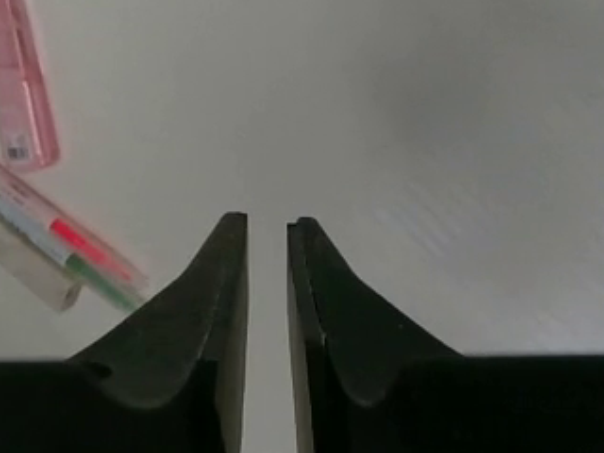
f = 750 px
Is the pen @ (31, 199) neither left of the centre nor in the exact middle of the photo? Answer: no
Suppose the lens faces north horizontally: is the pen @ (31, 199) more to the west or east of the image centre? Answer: west
